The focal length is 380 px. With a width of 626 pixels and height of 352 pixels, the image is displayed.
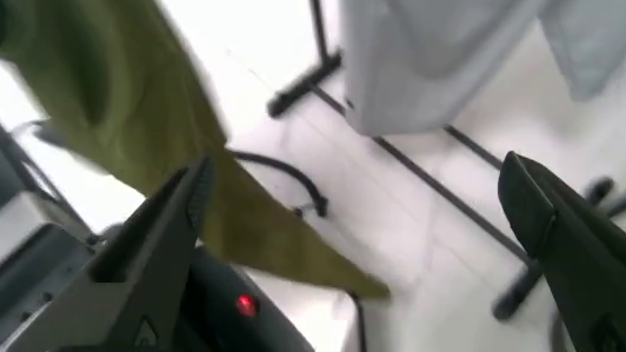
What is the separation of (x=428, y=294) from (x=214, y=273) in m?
0.440

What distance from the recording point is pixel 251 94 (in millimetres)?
1059

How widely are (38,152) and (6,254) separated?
797 mm

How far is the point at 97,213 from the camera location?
947mm

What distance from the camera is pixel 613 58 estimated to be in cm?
52.0

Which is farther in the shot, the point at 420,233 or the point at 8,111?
the point at 8,111

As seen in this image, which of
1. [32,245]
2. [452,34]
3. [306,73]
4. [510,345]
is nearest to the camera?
[32,245]

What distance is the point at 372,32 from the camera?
1.699 ft

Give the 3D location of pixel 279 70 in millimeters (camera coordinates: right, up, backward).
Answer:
(-94, 303, -1084)

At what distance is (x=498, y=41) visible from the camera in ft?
1.743

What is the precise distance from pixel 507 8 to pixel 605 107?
61.6cm

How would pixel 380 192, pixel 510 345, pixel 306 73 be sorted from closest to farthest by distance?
pixel 510 345
pixel 380 192
pixel 306 73

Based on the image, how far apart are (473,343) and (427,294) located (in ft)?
0.399

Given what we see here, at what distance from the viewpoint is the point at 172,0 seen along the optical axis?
49.98 inches

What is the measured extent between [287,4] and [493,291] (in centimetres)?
99.6

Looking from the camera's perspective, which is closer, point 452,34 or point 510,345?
point 452,34

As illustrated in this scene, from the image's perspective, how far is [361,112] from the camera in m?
0.681

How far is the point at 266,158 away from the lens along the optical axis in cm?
96.1

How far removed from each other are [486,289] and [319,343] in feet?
1.353

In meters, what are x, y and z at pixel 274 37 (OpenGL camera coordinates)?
(-0.113, 0.418, -1.140)

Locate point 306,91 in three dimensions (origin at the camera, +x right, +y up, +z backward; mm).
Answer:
(-16, 229, -1022)

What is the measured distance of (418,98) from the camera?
65.0 cm
